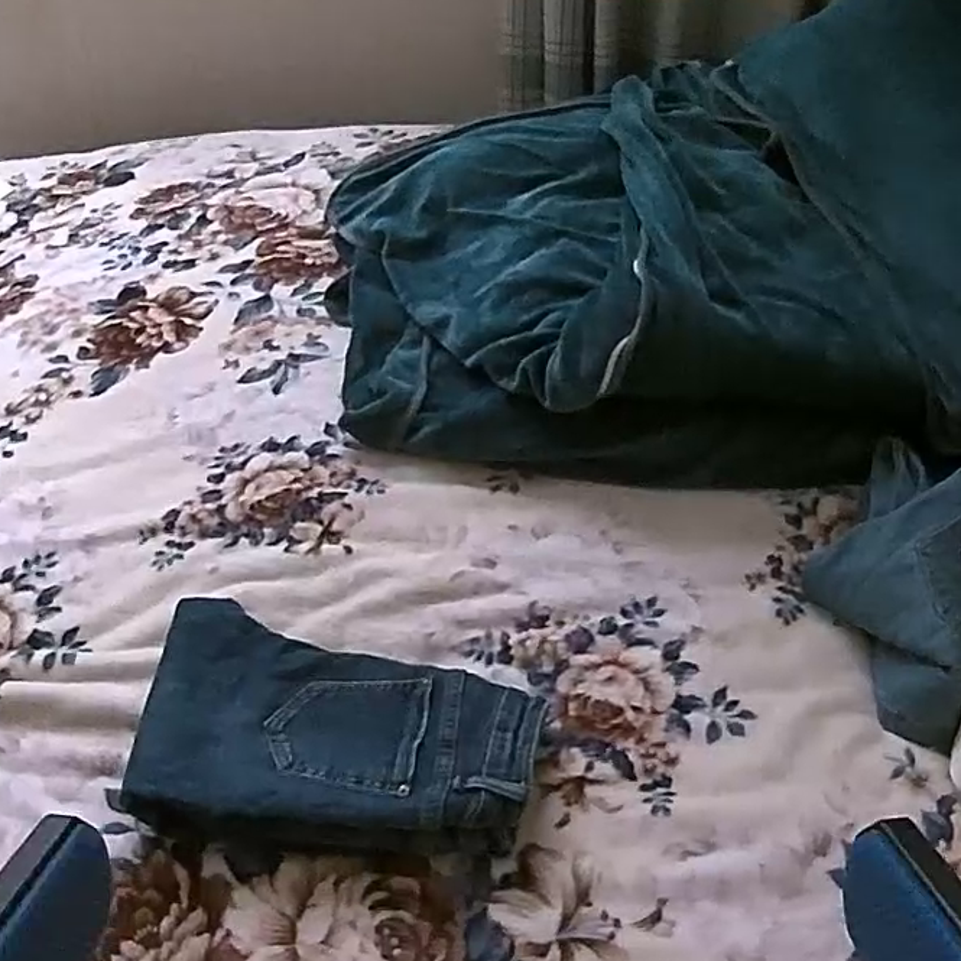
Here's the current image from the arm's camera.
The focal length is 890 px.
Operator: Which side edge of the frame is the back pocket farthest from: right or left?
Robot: Right
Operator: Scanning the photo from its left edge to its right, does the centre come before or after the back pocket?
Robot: After
